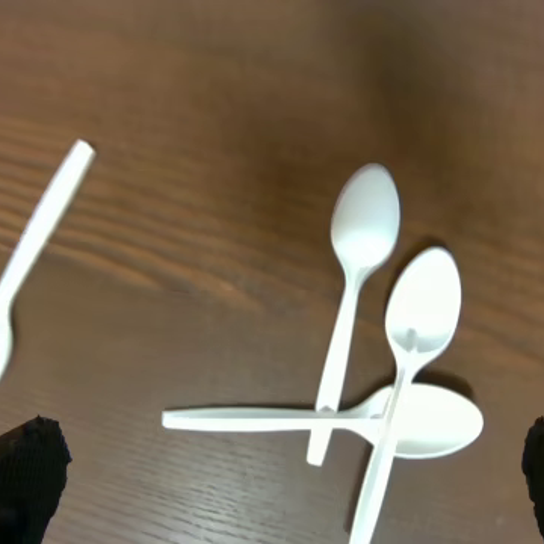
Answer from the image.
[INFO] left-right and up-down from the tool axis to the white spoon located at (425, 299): Right by 75 millimetres / down by 60 millimetres
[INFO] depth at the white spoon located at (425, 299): 270 millimetres
